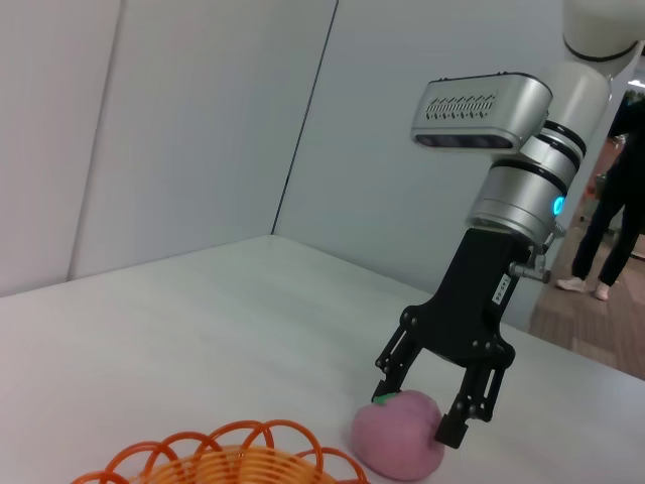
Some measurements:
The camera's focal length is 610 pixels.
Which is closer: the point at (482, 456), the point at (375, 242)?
the point at (482, 456)
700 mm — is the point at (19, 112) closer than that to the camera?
yes
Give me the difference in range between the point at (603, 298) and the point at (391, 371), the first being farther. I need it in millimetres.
3005 mm
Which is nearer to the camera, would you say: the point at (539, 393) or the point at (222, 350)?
the point at (222, 350)
